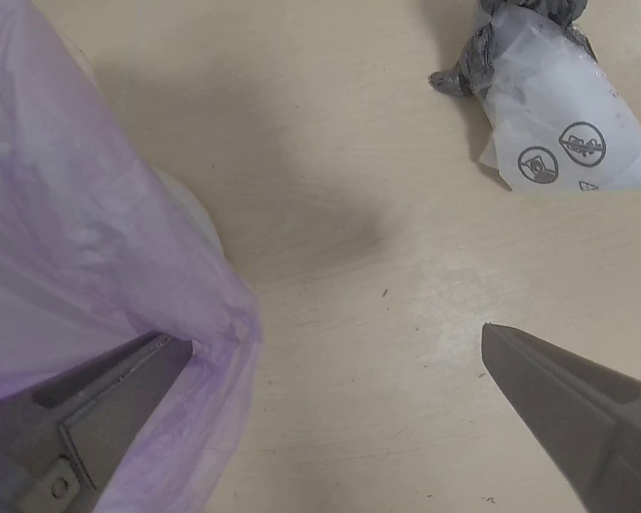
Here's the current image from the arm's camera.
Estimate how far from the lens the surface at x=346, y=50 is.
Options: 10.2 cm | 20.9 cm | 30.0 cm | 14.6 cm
20.9 cm
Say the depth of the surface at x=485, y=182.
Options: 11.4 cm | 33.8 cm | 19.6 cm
19.6 cm
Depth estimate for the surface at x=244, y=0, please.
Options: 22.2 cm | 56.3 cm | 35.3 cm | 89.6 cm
22.2 cm
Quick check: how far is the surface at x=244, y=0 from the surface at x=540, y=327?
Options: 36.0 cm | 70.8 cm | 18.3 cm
36.0 cm
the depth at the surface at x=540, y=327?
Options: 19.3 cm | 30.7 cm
19.3 cm
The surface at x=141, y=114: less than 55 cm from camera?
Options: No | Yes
Yes
